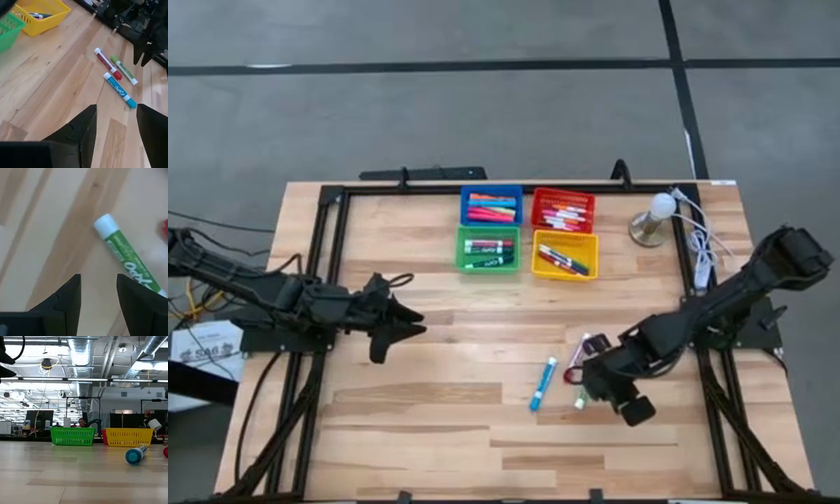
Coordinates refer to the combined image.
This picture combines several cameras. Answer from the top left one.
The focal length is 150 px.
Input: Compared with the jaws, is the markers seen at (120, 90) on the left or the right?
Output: right
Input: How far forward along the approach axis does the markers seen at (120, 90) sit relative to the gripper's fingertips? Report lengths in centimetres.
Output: 27.8 centimetres
